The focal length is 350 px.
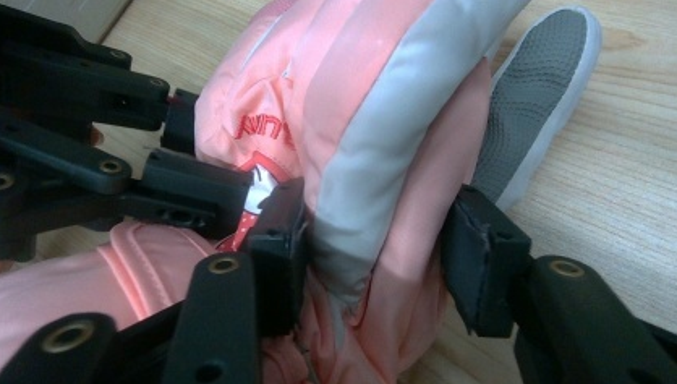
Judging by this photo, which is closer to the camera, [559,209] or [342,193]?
[342,193]

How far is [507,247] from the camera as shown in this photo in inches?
2.72

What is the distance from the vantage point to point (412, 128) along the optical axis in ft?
0.225

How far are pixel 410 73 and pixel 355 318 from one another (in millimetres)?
57

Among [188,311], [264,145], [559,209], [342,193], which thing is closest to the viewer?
[188,311]

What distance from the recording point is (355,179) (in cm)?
7.3

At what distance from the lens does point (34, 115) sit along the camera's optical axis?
12.1 centimetres

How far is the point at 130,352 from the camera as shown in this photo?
0.188 feet

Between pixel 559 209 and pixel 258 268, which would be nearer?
pixel 258 268

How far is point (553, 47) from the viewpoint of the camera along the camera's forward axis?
11.0 centimetres

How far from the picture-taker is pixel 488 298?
0.073m

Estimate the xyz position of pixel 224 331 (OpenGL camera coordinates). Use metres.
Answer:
(-0.017, -0.020, -0.051)

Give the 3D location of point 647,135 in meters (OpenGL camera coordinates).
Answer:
(0.107, 0.020, -0.122)

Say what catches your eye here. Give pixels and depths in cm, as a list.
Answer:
- glove (376, 96): 6.7 cm

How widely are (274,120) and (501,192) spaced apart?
0.222ft

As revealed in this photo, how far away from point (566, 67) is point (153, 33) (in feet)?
0.724

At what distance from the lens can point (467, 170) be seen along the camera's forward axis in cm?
8.4
